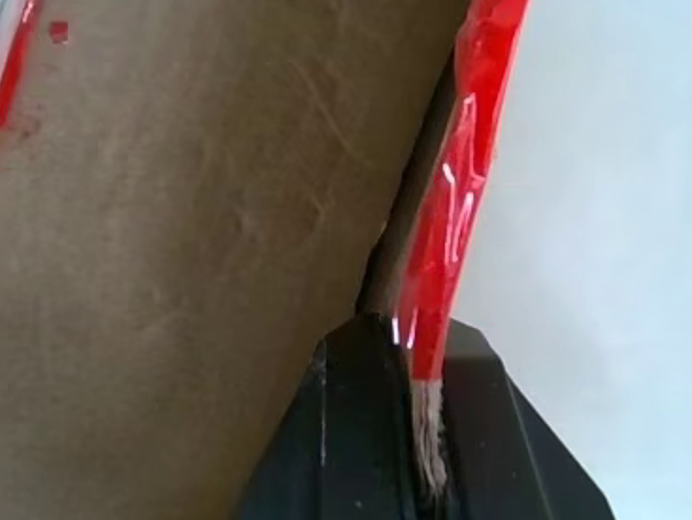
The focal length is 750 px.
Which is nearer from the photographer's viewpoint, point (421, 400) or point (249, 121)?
point (421, 400)

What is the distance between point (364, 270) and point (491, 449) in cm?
4.8

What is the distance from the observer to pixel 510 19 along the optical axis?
0.238 ft

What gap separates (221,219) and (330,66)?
0.03m

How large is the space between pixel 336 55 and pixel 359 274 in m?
0.03

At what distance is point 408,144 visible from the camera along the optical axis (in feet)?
0.36

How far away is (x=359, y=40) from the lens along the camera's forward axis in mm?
109

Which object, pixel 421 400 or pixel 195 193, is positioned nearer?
pixel 421 400

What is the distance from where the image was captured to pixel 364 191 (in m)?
0.11

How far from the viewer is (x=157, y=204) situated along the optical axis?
0.10 m

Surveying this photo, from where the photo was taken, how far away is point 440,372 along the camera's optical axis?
69 mm

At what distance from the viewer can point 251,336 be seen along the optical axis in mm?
105

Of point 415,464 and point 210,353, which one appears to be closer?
point 415,464

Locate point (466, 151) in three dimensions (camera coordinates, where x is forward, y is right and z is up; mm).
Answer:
(72, 12, 10)

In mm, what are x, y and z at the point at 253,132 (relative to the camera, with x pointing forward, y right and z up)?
(106, -13, 18)

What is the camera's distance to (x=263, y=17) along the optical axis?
0.10 m

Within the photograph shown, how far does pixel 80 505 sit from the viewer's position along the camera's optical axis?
9.9 centimetres

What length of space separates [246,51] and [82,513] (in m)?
0.07

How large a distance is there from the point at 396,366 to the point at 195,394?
4.2 centimetres

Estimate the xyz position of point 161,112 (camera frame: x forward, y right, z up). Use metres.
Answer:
(0.101, -0.025, 0.020)

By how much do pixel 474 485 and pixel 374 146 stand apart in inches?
2.36
